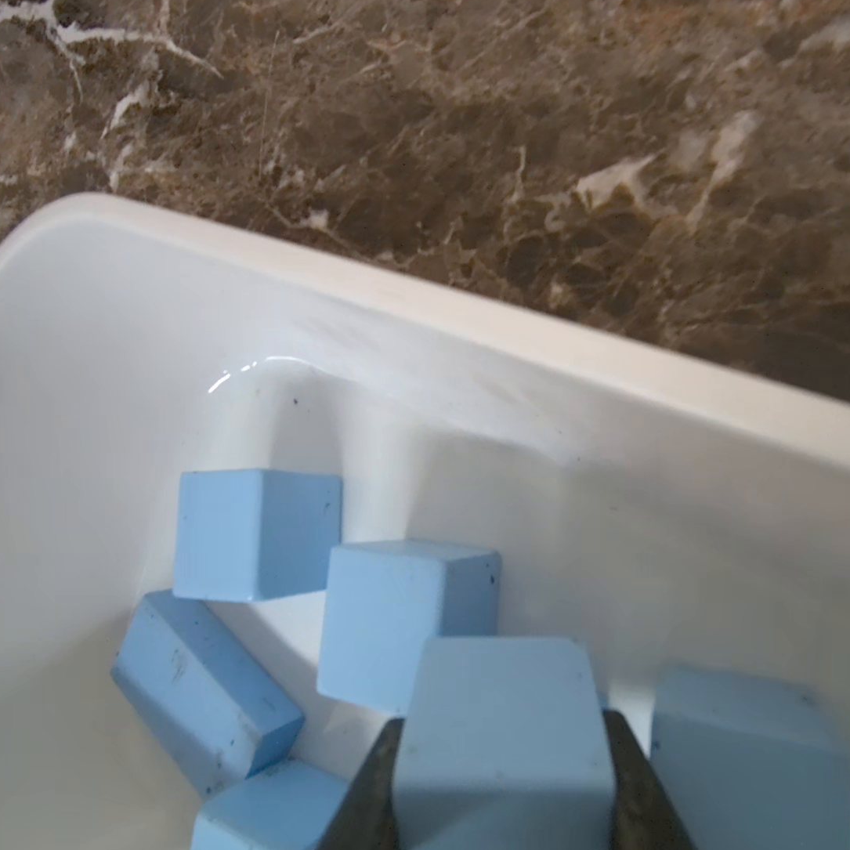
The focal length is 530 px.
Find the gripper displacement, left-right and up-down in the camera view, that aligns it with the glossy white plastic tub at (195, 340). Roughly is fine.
0.10m to the left / 0.04m up

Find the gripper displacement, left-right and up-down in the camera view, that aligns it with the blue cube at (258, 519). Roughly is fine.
0.06m to the left / 0.01m up

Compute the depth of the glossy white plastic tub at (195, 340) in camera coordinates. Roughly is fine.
Around 0.17m

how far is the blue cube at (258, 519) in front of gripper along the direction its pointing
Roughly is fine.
Around 0.04m

